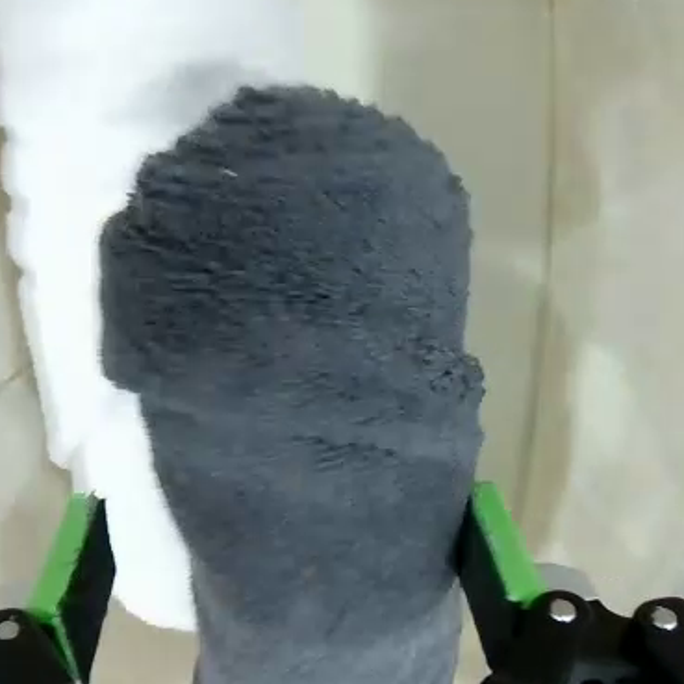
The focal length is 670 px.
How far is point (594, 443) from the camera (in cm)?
21.2
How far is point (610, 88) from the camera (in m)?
0.176
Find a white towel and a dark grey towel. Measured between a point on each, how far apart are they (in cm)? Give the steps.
White towel: pixel (97, 112), depth ≈ 14.5 cm
Dark grey towel: pixel (301, 427), depth ≈ 10.4 cm
Offset across the image ≈ 7.8 cm
Depth offset = 14.5 - 10.4 = 4.1 cm
Distance = √(offset across the image² + depth offset²) = √(7.8² + 4.1²) = 8.8 cm
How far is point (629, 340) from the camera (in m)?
0.185
